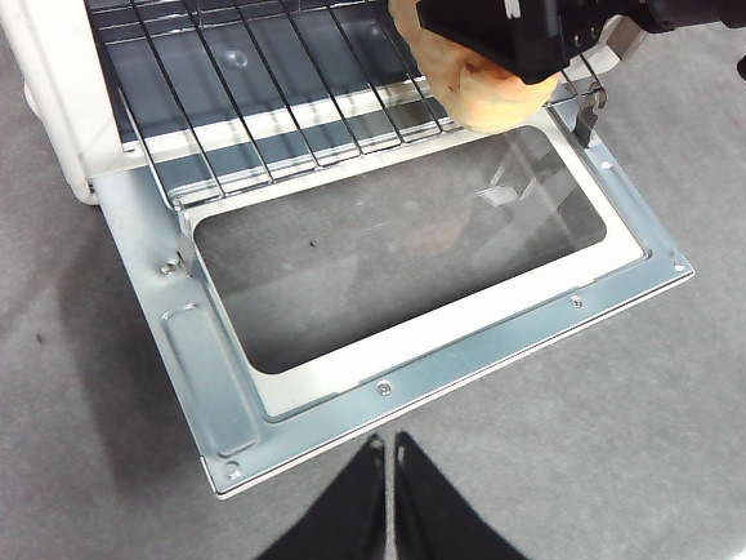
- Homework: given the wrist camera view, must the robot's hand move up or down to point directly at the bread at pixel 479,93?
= up
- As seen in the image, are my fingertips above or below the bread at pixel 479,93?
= below
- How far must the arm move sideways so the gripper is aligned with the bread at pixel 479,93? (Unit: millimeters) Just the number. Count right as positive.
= 41
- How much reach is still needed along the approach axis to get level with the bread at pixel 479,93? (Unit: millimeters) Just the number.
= 174
